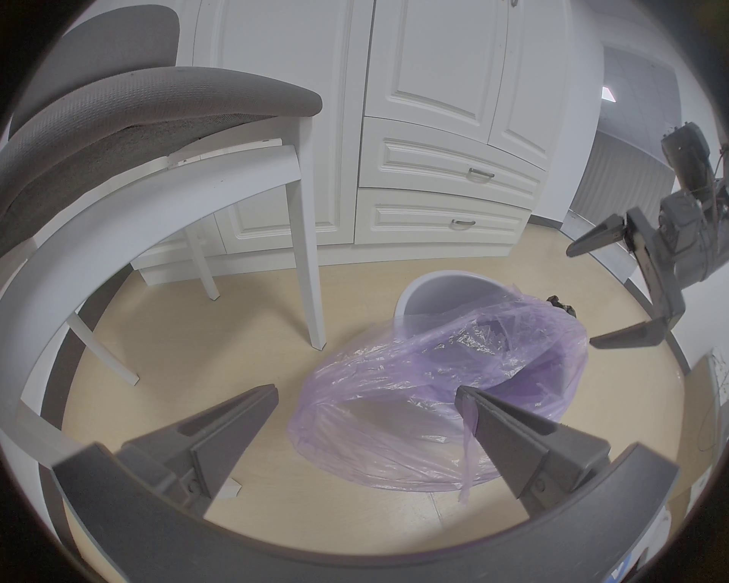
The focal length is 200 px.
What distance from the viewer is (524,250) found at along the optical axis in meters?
0.956

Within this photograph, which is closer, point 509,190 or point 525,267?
point 509,190

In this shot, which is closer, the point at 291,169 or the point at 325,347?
the point at 291,169

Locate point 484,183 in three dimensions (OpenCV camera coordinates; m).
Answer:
(0.405, -0.367, 0.547)

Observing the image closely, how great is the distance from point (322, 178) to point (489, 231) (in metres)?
0.671

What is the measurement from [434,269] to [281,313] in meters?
0.541

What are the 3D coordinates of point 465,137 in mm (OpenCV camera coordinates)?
(291, -445, 436)

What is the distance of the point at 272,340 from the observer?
1.420ft

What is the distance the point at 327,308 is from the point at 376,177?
0.380m

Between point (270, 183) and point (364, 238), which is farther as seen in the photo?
point (364, 238)

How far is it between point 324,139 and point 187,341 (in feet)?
1.994

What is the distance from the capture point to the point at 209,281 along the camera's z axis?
466mm

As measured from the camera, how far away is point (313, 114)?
14.2 centimetres

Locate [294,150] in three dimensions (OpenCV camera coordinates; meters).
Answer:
(-0.073, -0.149, 0.172)

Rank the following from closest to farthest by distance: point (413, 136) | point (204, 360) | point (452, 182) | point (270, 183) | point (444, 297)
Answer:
point (270, 183)
point (444, 297)
point (204, 360)
point (413, 136)
point (452, 182)

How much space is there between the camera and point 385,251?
0.677 meters

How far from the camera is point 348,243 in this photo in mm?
611

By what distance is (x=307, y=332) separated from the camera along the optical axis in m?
0.460

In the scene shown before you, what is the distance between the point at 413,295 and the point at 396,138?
1.434 ft

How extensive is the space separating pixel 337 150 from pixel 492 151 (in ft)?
1.591

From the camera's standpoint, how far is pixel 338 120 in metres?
0.366

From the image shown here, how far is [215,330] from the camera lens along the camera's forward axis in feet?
1.405

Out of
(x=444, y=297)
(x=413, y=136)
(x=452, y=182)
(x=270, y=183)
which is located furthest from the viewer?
(x=452, y=182)
